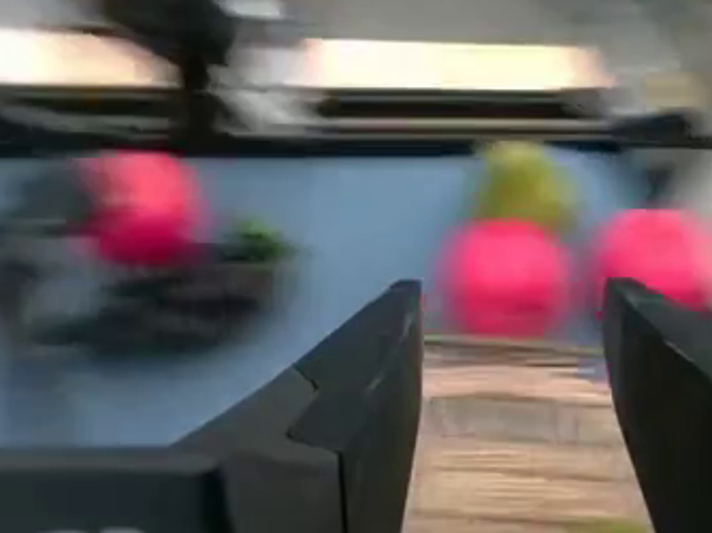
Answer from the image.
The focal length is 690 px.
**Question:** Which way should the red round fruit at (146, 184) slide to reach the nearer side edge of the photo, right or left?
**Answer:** Left

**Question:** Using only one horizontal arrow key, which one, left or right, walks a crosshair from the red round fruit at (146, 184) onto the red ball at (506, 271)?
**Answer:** Right

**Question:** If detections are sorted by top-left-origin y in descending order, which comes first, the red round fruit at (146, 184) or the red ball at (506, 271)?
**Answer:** The red ball

